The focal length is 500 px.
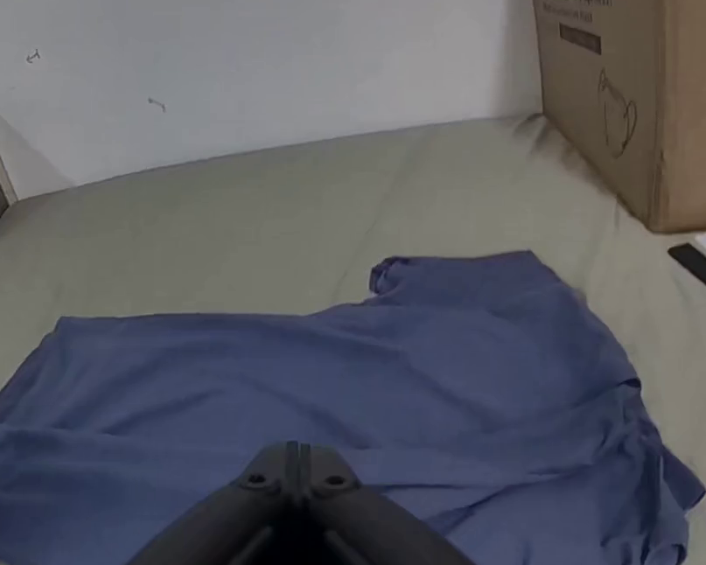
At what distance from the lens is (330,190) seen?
85.0 cm

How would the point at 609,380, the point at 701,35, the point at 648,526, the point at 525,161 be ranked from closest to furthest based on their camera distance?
the point at 648,526
the point at 609,380
the point at 701,35
the point at 525,161

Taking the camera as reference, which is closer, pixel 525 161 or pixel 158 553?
pixel 158 553

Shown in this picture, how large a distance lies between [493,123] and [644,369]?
77.3cm

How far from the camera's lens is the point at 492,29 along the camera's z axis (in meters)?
0.99

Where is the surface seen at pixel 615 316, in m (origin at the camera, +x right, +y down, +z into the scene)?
(0.264, 0.037, 0.461)

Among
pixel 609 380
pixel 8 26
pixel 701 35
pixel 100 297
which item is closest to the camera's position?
pixel 609 380

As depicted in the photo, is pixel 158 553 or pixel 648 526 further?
pixel 648 526

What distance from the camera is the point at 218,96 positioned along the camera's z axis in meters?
1.11

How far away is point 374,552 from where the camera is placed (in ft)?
0.24

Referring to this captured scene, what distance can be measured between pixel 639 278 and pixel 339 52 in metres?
0.82

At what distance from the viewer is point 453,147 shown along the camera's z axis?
941 millimetres

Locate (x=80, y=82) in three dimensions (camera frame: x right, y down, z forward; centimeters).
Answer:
(-71.0, -52.1, 109.9)

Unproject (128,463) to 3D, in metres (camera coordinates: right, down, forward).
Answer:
(-0.187, 0.158, 0.379)

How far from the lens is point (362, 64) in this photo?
1.06m

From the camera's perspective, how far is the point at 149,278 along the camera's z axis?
2.234 feet

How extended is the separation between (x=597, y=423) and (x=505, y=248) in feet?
0.94

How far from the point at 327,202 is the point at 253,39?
1.697 ft

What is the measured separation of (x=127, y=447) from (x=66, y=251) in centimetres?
59.0

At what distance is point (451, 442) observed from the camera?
1.226 ft

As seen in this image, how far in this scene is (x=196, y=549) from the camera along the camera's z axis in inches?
2.75

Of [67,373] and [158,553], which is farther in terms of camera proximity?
[67,373]

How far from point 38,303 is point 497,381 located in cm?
65.7
